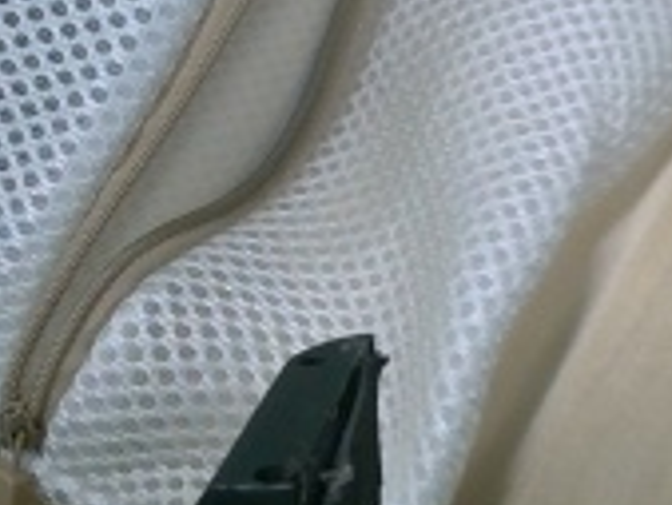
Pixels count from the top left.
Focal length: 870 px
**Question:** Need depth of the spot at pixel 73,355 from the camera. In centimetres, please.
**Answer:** 16.1

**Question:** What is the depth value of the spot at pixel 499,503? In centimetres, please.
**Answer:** 14.5

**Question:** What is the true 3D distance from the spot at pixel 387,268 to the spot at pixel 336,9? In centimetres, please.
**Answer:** 5.5

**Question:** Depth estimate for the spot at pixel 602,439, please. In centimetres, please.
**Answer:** 14.5

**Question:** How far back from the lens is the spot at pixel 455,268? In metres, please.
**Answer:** 0.148

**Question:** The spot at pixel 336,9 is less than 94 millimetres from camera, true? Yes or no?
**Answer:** no

